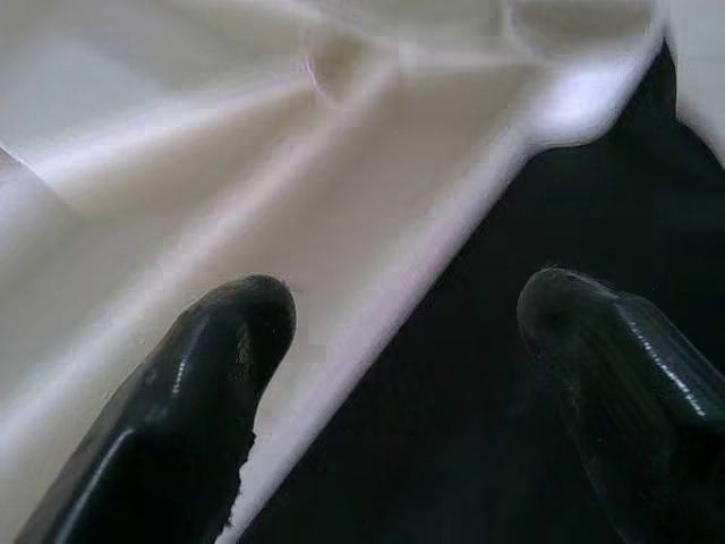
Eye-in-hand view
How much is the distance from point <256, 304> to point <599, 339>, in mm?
Roughly 57 millimeters.
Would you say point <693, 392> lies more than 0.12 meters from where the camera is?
No.
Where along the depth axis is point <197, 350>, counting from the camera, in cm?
Roughly 6.5 centimeters.
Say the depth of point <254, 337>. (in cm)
Roughly 7.9 centimeters.
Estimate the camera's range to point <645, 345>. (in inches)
Roughly 2.6 inches.
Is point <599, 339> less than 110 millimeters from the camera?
Yes.
